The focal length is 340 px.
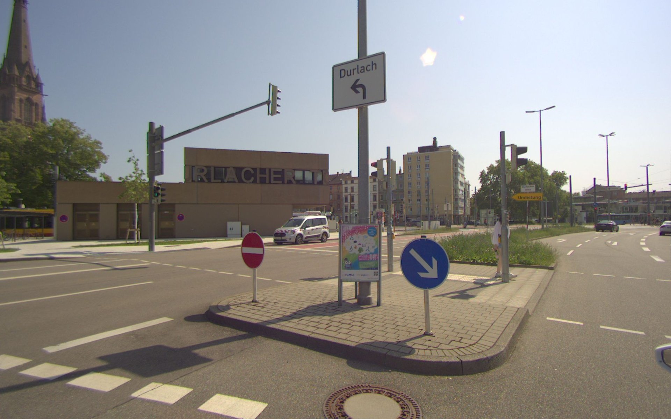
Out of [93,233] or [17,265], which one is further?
[93,233]

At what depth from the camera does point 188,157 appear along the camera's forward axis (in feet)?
97.0

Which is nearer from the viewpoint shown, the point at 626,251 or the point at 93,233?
the point at 626,251

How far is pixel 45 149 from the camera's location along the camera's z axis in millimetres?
62987

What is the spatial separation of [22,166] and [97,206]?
58.5m

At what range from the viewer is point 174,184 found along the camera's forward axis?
29207 millimetres

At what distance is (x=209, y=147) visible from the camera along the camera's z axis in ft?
98.8

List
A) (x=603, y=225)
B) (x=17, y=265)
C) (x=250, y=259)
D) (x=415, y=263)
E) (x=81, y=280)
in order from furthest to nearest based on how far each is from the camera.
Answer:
(x=603, y=225) > (x=17, y=265) > (x=81, y=280) > (x=250, y=259) > (x=415, y=263)

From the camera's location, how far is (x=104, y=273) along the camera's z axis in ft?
29.2

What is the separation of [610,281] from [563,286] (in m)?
1.78

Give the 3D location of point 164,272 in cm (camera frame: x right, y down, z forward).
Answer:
(-463, 155, 919)

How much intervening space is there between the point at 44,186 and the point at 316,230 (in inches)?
2523

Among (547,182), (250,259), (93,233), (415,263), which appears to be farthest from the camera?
(93,233)

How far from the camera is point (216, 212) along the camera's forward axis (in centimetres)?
3020

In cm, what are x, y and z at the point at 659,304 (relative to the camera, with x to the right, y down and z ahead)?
(585, 162, 625)

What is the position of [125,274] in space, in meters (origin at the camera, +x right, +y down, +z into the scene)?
(-5.44, 1.53, 8.80)

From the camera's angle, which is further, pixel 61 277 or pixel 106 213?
pixel 106 213

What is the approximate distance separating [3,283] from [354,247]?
799 centimetres

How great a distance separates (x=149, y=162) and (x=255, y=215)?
14.5 meters

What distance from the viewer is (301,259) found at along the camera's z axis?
1246cm

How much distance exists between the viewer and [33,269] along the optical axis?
967cm

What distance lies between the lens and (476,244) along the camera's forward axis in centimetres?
1336

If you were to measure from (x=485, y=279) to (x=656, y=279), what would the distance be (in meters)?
4.43
